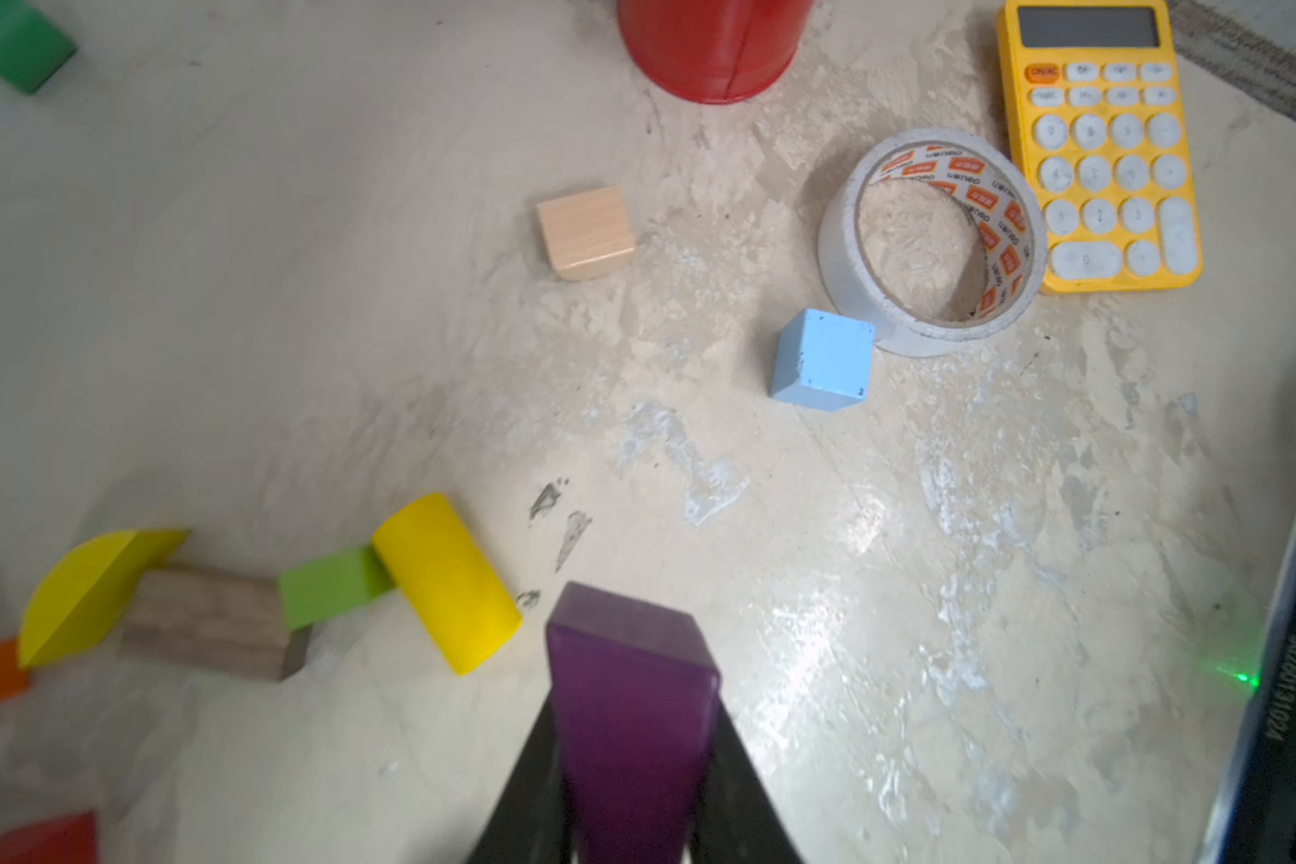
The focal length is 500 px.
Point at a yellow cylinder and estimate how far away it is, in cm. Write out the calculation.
Location: (445, 583)
Edges: (401, 510), (496, 652)
Size in the image = sqrt((496 - 401)**2 + (652 - 510)**2) = 171 px
Actual size ~ 5.7 cm
Distance = focal length * actual size / size in the image = 500 * 5.7 / 171 = 16.7 cm
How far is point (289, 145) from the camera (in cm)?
21.2
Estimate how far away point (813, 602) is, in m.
0.211
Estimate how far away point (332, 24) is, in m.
0.220
